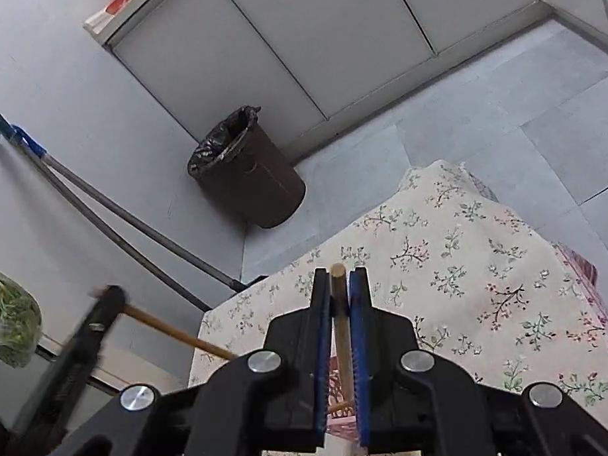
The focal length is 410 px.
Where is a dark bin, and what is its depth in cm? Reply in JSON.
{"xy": [249, 169], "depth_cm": 111.3}
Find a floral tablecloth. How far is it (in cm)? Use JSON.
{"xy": [467, 275], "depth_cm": 45.2}
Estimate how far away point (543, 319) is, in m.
0.373
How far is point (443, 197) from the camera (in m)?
0.560
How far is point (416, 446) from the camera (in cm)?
6.7
